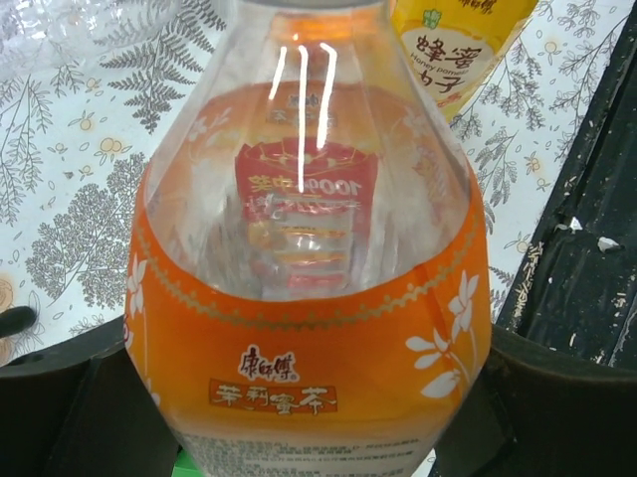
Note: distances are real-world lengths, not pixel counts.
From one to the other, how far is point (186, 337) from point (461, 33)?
0.166 meters

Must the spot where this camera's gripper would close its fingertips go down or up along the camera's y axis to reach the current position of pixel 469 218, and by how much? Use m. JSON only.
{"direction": "up", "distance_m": 0.022}

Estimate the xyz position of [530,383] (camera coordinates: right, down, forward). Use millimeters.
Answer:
(37, 23, 64)

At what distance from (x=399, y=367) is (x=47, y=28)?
381mm

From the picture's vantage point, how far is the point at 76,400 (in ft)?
0.215

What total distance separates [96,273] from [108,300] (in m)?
0.023

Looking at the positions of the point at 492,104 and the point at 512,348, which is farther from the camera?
the point at 492,104

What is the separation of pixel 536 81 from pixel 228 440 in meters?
0.339

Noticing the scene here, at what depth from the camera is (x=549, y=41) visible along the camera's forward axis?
0.303 m

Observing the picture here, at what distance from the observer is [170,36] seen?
1.005ft

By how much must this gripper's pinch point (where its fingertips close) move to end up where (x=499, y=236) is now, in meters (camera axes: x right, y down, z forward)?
(0.143, -0.023, 0.142)

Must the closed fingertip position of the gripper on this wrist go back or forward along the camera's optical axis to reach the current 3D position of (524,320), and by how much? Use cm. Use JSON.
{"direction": "forward", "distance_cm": 14.4}

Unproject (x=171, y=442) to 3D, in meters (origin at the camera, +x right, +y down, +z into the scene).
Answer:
(-0.040, 0.058, 0.111)

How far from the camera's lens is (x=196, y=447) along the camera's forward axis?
0.265 feet

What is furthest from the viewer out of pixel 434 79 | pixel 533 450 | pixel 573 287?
pixel 573 287

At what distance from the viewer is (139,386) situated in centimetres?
8.8

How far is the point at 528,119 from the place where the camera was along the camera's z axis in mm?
298

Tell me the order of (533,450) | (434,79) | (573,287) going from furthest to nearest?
(573,287)
(434,79)
(533,450)

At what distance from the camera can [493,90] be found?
0.986 feet

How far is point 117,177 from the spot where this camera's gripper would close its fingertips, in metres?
0.220

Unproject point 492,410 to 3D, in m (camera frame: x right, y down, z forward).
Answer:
(0.036, 0.034, 0.078)

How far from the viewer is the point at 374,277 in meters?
0.062

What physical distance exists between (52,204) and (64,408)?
289 millimetres

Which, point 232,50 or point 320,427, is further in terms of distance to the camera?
point 232,50

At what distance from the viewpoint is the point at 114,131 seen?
0.301m

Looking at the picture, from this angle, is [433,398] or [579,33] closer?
[433,398]

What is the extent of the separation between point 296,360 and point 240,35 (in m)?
0.298
